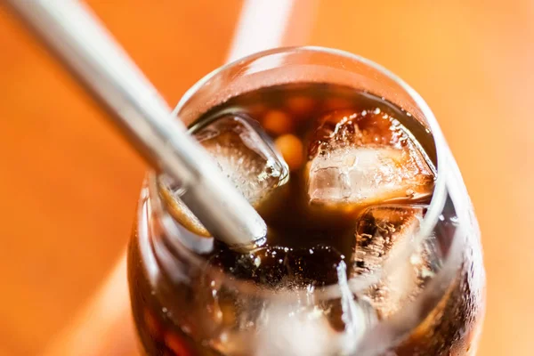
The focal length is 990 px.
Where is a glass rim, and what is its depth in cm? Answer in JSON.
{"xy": [424, 222], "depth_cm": 20.6}
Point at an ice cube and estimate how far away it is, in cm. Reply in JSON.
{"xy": [365, 160], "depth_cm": 23.5}
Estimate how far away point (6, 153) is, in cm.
30.9
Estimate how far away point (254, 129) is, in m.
0.243
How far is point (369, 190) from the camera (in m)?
0.226
